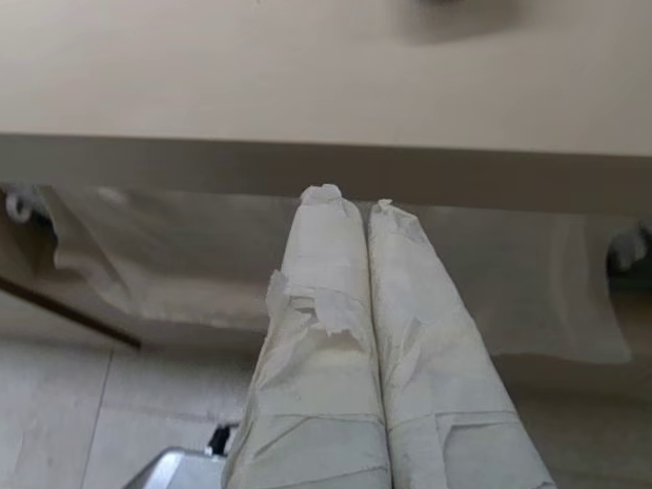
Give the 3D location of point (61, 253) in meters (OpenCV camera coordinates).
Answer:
(-0.361, 0.013, 0.920)

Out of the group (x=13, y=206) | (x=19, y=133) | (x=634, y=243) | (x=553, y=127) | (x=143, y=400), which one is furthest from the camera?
(x=143, y=400)

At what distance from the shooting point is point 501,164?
357 millimetres

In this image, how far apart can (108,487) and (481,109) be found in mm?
1101

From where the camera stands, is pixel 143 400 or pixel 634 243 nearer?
pixel 634 243

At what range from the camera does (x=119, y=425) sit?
1.231m

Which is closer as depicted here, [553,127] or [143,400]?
[553,127]

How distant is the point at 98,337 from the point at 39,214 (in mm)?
302

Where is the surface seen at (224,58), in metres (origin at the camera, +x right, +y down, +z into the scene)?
(-0.060, -0.109, 0.404)

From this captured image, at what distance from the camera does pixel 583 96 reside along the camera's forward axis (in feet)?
1.136

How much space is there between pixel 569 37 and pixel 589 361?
0.519 meters

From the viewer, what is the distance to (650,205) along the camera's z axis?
1.231ft

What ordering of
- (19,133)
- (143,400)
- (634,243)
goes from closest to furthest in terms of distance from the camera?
1. (19,133)
2. (634,243)
3. (143,400)

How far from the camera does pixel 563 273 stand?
0.703m

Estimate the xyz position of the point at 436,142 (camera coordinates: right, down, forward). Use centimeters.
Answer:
(5.6, -5.2, 35.4)

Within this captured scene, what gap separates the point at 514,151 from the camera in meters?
0.345

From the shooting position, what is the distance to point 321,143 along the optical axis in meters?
0.369

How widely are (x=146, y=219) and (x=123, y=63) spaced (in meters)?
0.433

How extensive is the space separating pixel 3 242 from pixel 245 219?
33.4cm

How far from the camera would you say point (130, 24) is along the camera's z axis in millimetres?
430

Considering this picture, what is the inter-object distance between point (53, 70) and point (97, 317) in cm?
72.2

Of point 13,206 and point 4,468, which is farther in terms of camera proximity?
point 4,468

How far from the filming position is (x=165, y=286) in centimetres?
90.3
